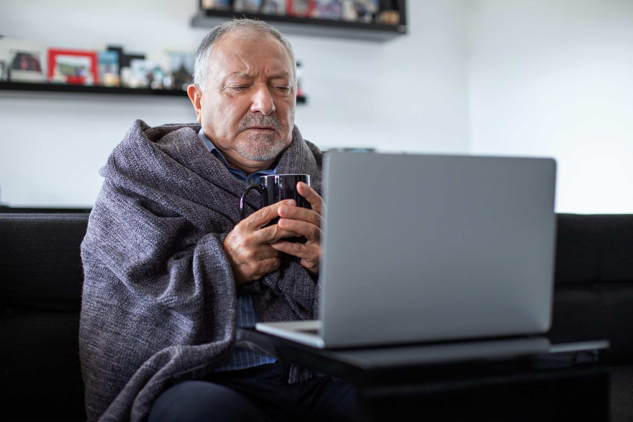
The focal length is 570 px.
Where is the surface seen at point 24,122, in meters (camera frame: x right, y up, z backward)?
(-1.55, 0.47, -3.05)

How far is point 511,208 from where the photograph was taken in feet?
2.44

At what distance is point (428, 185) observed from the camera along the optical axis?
70 cm

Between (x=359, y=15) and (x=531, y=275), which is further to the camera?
(x=359, y=15)

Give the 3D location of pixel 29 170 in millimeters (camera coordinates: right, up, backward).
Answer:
(-1524, 215, -3053)

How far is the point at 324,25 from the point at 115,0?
1.20 meters

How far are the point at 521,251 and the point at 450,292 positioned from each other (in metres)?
0.12

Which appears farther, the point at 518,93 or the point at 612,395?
the point at 518,93

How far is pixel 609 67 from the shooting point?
3.00 meters

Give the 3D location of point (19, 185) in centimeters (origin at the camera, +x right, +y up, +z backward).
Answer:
(-157, 13, -304)

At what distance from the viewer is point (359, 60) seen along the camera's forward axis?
3826 millimetres

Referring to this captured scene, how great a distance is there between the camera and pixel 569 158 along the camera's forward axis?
3.26 metres

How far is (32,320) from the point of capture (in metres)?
1.34

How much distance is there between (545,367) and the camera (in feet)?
2.35

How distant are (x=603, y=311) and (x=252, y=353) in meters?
1.06

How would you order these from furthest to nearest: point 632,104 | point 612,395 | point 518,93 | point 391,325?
point 518,93 → point 632,104 → point 612,395 → point 391,325

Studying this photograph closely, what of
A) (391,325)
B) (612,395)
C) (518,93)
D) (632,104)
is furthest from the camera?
(518,93)

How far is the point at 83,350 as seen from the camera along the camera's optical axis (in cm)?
120

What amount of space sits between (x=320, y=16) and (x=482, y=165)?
3.07 m

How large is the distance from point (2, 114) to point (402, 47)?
2.49 m

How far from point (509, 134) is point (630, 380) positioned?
8.16 ft

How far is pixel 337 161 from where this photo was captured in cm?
66

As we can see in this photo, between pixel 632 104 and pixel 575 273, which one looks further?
pixel 632 104
